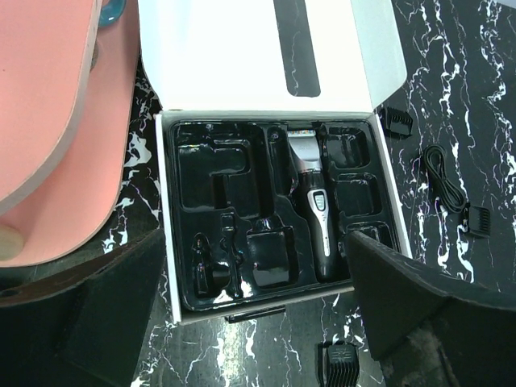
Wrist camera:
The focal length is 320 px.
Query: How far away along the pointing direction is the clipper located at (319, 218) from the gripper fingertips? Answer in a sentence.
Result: The gripper's remaining advance to be level with the clipper located at (319, 218) is 13.0 cm.
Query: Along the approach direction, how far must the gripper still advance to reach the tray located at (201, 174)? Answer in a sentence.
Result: The forward distance from the fingertips along the tool axis to the tray located at (201, 174) is 17.5 cm.
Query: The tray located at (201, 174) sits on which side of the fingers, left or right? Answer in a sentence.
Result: The lateral correction needed for the tray located at (201, 174) is to the left.
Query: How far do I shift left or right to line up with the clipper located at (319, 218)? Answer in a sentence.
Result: The horizontal offset in the image from the tool tip to the clipper located at (319, 218) is 6.9 cm right.
